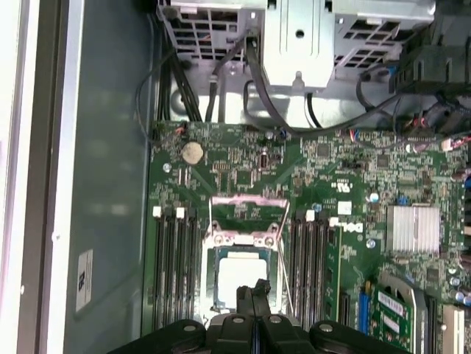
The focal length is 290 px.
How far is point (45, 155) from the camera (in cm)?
12.1
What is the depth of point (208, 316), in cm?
26.7
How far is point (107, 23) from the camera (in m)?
0.17
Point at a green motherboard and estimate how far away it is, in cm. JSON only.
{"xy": [319, 215], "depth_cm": 25.8}
